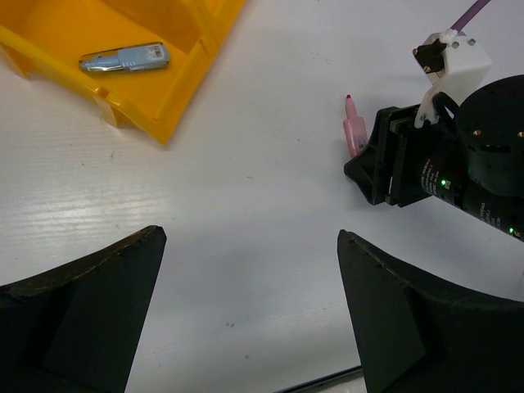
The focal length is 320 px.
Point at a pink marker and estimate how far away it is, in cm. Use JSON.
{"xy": [354, 124], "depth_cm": 40.0}
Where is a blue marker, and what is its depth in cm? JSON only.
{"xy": [148, 56], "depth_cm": 31.9}
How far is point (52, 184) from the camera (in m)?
0.296
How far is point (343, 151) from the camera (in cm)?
40.4
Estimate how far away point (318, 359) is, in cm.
36.8
